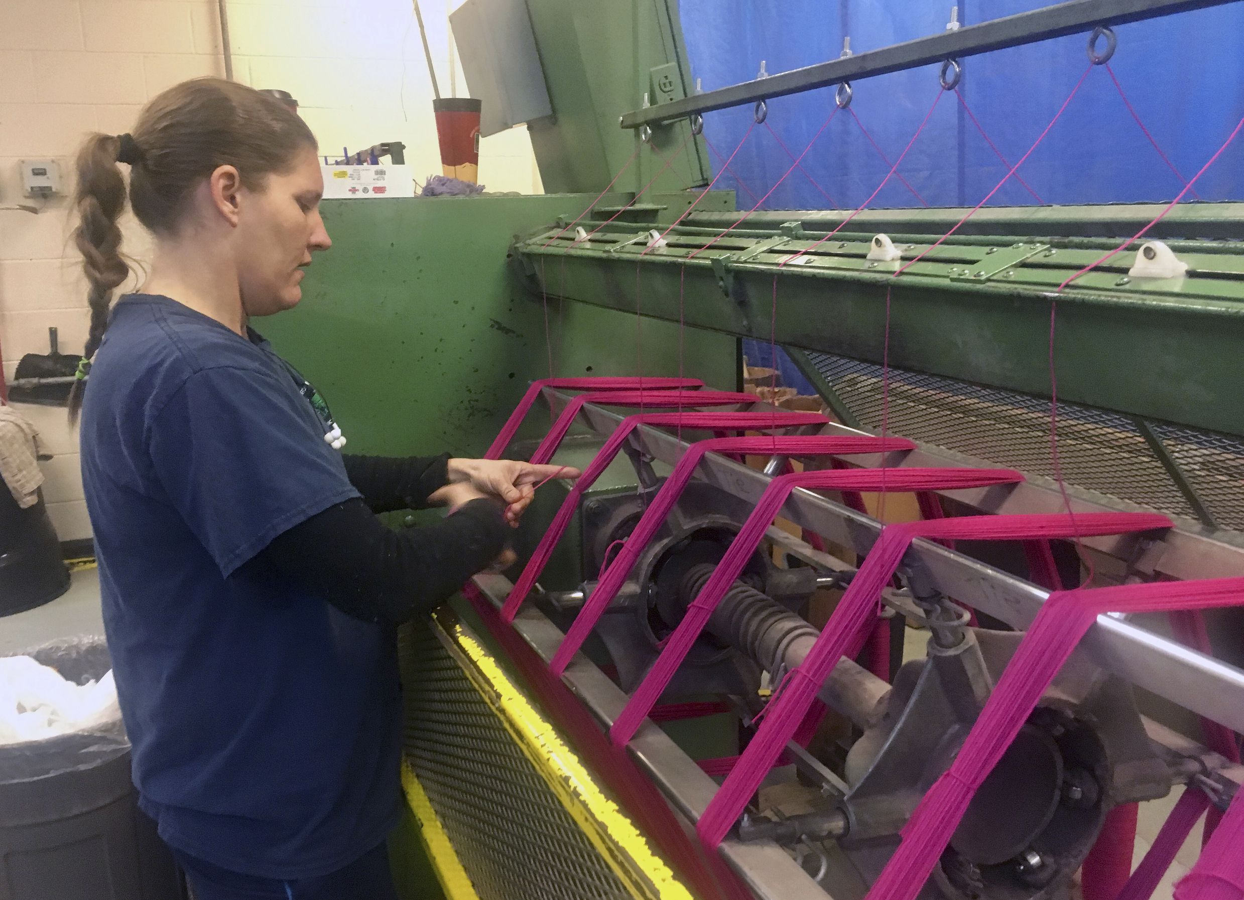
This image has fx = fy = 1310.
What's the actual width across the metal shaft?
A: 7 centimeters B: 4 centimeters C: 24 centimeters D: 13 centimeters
A: 7 centimeters
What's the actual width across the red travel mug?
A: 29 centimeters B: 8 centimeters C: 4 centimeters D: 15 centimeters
B: 8 centimeters
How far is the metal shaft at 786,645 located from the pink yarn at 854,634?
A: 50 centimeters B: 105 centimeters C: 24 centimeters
C: 24 centimeters
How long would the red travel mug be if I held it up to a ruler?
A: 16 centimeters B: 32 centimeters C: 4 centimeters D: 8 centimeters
A: 16 centimeters
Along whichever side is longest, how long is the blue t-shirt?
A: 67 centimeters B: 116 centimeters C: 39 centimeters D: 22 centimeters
A: 67 centimeters
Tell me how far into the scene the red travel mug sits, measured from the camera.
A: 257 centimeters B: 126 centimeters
A: 257 centimeters
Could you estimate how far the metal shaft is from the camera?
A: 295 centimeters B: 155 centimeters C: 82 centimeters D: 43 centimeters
B: 155 centimeters
